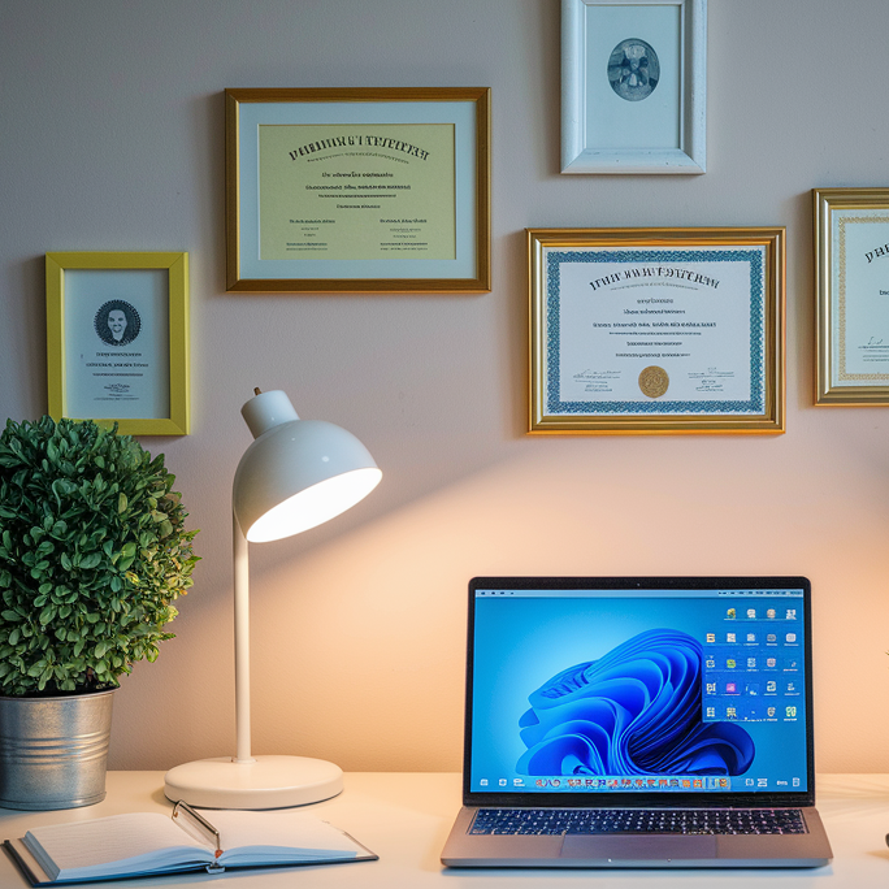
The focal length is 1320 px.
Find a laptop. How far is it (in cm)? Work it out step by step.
Location: (638, 723)
Endpoints: (465, 727), (809, 720)
Size in the image = sqrt((809 - 465)^2 + (727 - 720)^2) = 344 px
Real size ≈ 31.5 cm
Distance from the camera = focal length * real size / size in the image = 1320 * 31.5 / 344 = 120.9 cm
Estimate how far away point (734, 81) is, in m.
1.347
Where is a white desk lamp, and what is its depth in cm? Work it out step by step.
Location: (274, 511)
Endpoints: (241, 806), (285, 394)
Size in the image = sqrt((285 - 241)^2 + (806 - 394)^2) = 414 px
Real size ≈ 37.3 cm
Distance from the camera = focal length * real size / size in the image = 1320 * 37.3 / 414 = 118.9 cm
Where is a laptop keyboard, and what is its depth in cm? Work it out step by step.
Location: (638, 822)
Endpoints: (472, 822), (805, 822)
Size in the image = 805 - 472 = 333 px
Real size ≈ 28.9 cm
Distance from the camera = focal length * real size / size in the image = 1320 * 28.9 / 333 = 114.6 cm
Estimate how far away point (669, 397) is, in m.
1.346
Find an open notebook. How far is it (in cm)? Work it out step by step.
Location: (176, 844)
Endpoints: (7, 850), (372, 853)
Size in the image = sqrt((372 - 7)^2 + (853 - 850)^2) = 365 px
Real size ≈ 29.6 cm
Distance from the camera = focal length * real size / size in the image = 1320 * 29.6 / 365 = 107.0 cm
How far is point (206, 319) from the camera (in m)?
1.355
